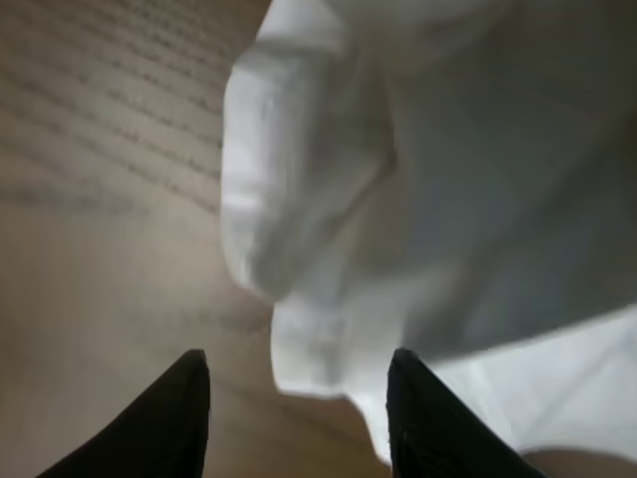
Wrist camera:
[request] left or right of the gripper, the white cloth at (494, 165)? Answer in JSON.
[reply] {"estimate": "right"}
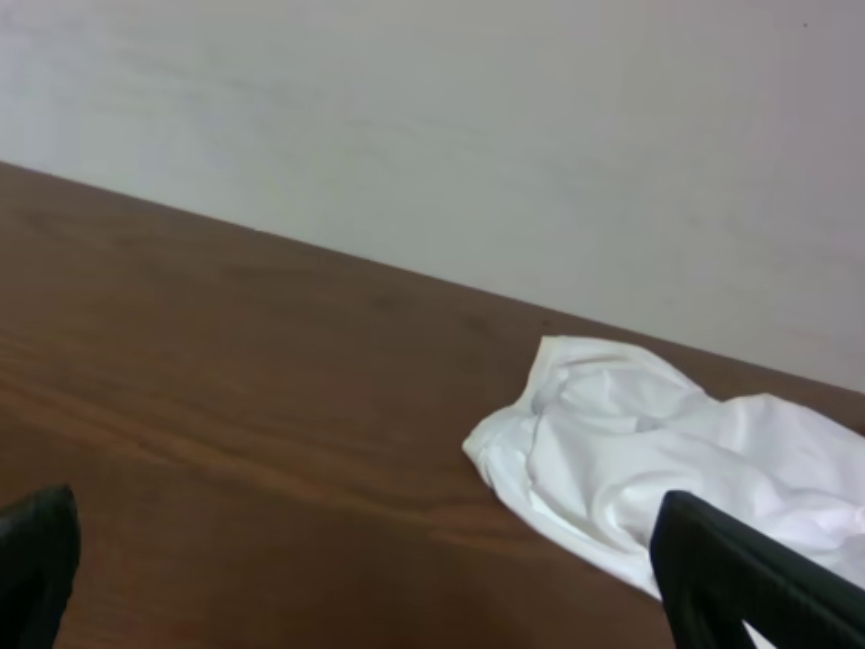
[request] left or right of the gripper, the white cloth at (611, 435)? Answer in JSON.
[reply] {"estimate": "right"}
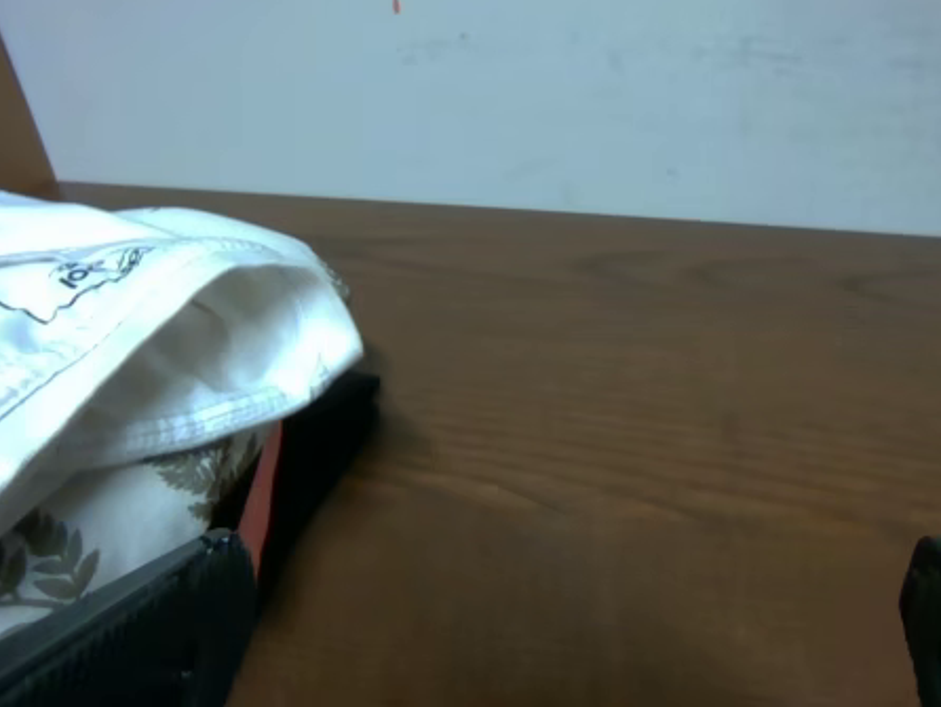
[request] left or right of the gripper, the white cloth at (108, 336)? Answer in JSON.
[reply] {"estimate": "left"}
